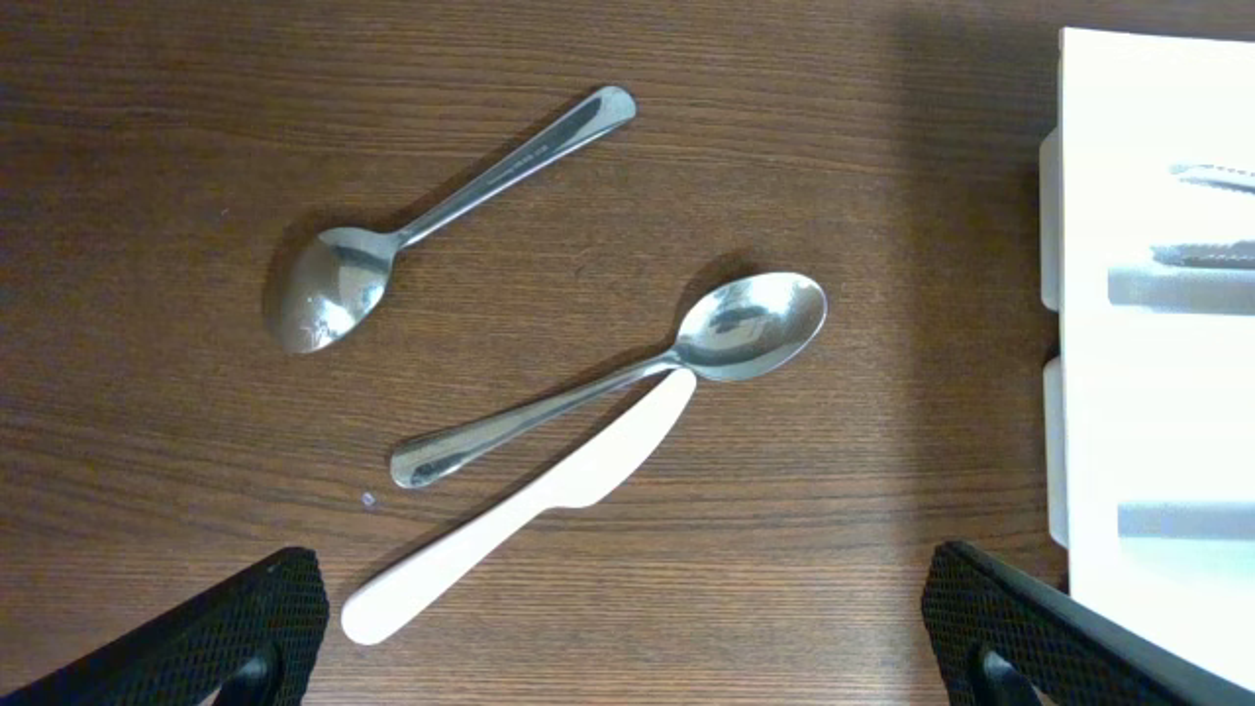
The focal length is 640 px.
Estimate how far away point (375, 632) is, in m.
0.257
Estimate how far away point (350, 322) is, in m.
0.260
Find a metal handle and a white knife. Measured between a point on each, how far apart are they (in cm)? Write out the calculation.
Metal handle: at (602, 110), depth ~ 28.7 cm
White knife: at (395, 597), depth ~ 25.9 cm
Offset across the image ~ 22.5 cm
Depth offset = 28.7 - 25.9 = 2.8 cm
Straight-line distance = sqrt(offset across the image**2 + depth offset**2) = sqrt(22.5**2 + 2.8**2) = 22.7 cm
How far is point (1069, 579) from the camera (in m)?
0.229
